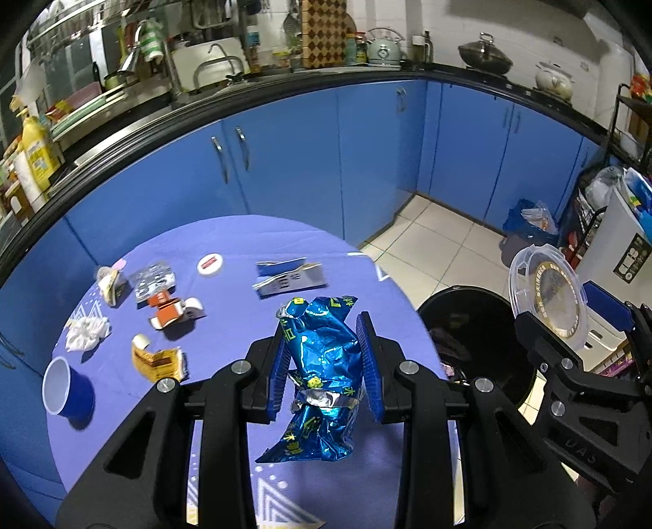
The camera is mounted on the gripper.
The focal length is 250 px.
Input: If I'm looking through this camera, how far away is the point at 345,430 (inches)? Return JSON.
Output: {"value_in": 3.4}
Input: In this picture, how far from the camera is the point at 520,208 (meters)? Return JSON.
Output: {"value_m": 0.907}
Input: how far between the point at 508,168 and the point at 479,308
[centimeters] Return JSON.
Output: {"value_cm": 101.1}
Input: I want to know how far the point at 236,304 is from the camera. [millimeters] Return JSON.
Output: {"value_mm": 286}
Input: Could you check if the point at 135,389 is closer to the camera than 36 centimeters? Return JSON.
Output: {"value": true}
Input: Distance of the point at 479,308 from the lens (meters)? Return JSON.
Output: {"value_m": 0.367}
